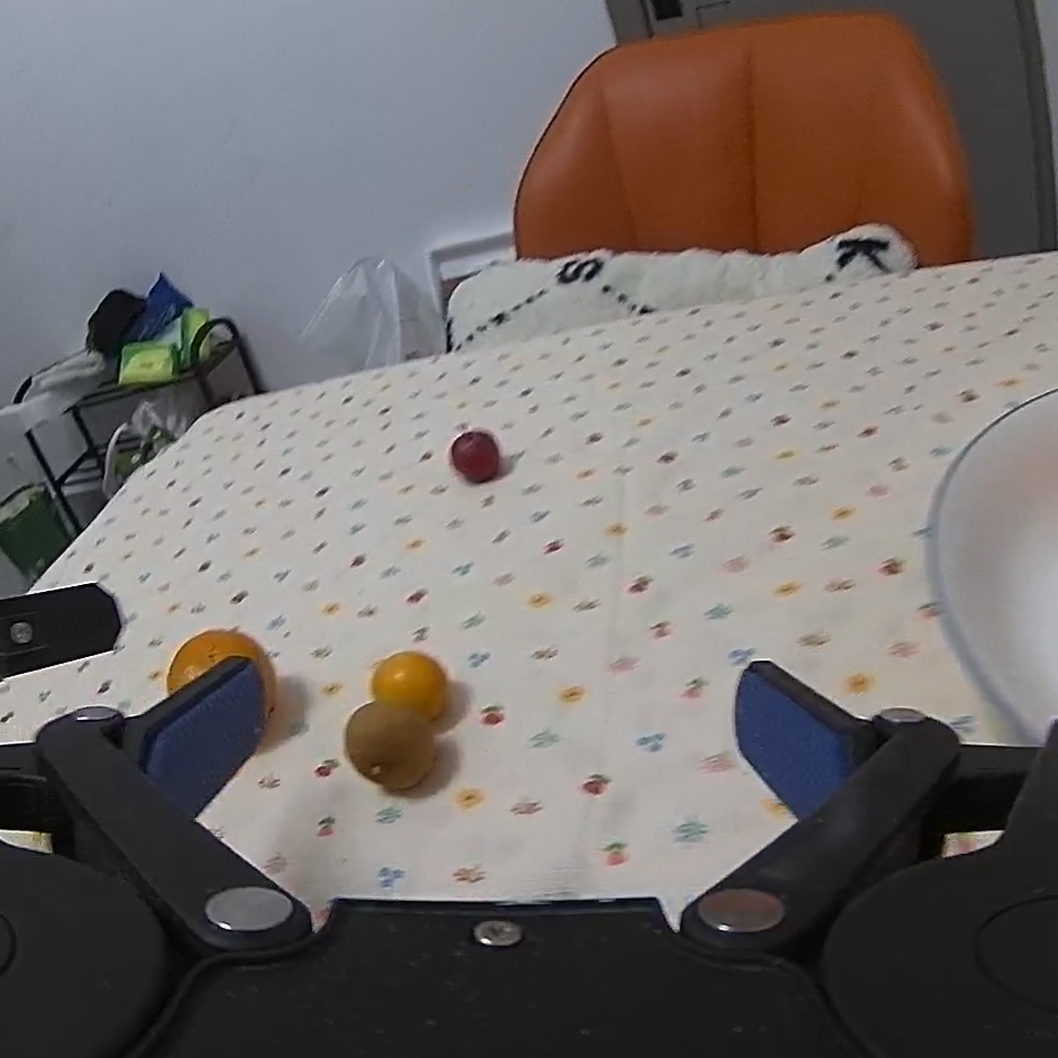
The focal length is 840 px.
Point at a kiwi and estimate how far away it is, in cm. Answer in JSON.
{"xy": [389, 742], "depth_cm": 22.8}
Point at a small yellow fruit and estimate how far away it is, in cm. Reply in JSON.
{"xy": [413, 681], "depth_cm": 25.2}
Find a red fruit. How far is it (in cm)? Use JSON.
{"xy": [475, 453], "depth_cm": 38.2}
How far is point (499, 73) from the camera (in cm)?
154.0
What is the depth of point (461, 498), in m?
0.378
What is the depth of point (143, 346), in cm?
175.3
